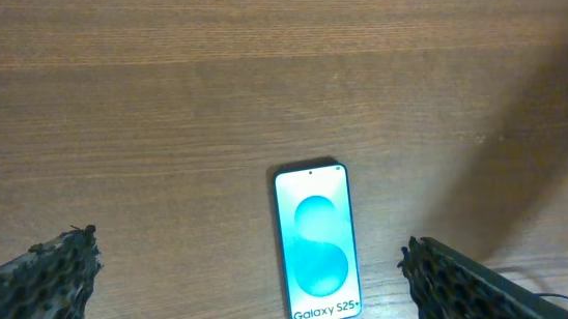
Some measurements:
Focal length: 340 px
You're trying to reach the phone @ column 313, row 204. Move left or right?
1) left
2) right
2
Question for the scene: gripper goes 27 cm ahead in its facing direction — is the phone still beyond it?
1) Yes
2) No
2
